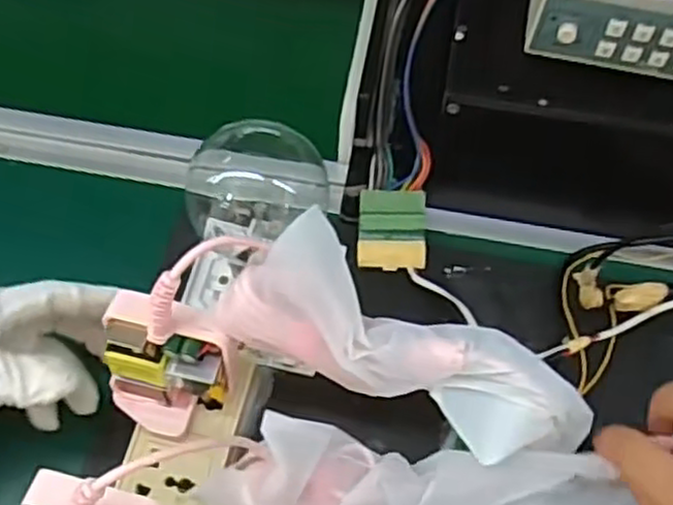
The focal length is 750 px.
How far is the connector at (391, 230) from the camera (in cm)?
45.9
